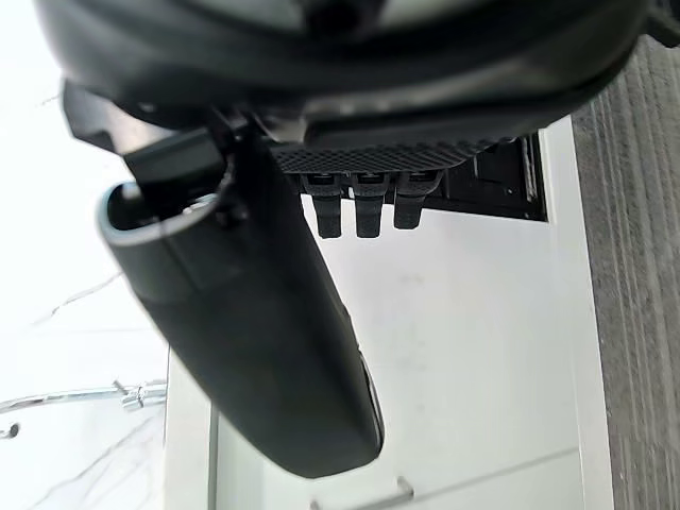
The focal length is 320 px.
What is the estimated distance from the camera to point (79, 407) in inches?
26.91

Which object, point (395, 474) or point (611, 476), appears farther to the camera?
point (611, 476)

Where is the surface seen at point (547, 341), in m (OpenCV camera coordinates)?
(0.364, 0.145, 0.574)

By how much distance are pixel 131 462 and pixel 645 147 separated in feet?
4.044

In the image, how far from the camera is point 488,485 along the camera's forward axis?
1.549 feet

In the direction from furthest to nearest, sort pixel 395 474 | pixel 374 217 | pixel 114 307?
pixel 114 307
pixel 395 474
pixel 374 217

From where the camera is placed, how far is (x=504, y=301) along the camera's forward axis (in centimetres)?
54.3

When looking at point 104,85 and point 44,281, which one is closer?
point 104,85

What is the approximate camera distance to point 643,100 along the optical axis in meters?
0.582

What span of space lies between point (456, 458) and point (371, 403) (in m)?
0.485

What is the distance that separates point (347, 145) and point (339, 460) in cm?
6.3

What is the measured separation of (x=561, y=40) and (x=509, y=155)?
65.6cm

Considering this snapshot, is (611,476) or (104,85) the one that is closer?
(104,85)

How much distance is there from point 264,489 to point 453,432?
269 mm

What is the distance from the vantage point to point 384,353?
429 millimetres

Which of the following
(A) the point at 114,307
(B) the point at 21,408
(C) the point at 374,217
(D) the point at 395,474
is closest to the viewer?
(C) the point at 374,217

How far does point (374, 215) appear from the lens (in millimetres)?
159

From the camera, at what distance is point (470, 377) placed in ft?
1.601

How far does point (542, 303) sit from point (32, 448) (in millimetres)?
1052

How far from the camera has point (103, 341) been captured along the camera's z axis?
0.720 metres

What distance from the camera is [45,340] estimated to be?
0.676 metres

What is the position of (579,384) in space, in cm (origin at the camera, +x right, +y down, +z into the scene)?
(43.8, 23.0, 59.6)

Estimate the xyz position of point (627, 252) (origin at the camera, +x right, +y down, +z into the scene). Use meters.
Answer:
(0.534, -0.017, 0.600)
